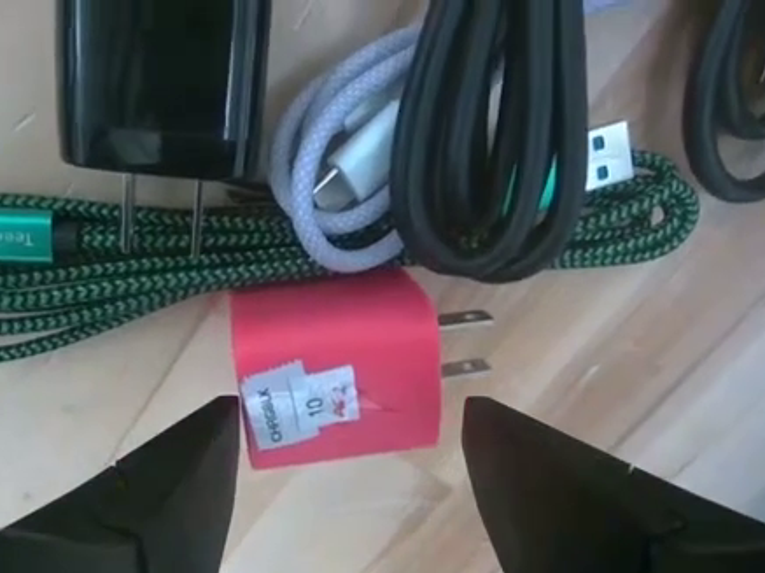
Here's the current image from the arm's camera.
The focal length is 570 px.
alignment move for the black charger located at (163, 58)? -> Left: 3.1 cm and up: 6.3 cm.
